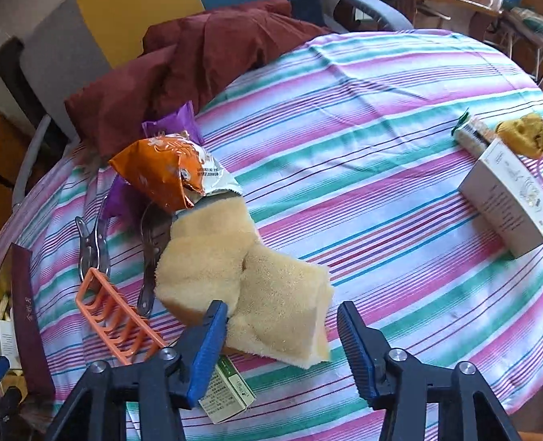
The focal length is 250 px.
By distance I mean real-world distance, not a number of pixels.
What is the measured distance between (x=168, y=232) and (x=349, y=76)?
0.929 ft

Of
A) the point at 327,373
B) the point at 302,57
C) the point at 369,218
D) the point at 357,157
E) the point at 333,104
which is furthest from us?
the point at 302,57

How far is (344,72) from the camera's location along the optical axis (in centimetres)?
27.6

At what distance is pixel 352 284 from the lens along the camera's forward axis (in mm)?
184

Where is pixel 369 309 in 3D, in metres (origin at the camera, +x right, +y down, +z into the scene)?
(0.076, 0.068, 0.173)

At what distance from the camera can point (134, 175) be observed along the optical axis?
0.686 ft

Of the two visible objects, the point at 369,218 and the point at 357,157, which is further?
the point at 357,157

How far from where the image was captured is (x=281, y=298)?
0.370ft

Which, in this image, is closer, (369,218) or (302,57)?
(369,218)

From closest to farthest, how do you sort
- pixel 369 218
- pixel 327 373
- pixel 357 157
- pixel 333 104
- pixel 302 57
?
pixel 327 373 → pixel 369 218 → pixel 357 157 → pixel 333 104 → pixel 302 57

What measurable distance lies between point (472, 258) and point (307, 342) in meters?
0.17

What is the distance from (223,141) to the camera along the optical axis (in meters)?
0.27

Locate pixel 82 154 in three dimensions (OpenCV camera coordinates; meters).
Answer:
(-0.344, -0.127, 0.342)

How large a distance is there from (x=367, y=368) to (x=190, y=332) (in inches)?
2.64

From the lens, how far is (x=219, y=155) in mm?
263

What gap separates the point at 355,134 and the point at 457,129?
4.74 inches

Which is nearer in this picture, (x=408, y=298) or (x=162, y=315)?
(x=408, y=298)

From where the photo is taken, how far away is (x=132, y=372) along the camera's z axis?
6.1 centimetres

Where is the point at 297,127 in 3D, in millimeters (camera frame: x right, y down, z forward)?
(27, -101, 256)

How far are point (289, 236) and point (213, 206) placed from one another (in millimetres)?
73

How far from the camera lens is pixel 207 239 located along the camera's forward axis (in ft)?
0.48

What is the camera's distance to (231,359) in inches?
7.03

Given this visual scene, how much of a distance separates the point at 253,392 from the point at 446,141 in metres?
0.31
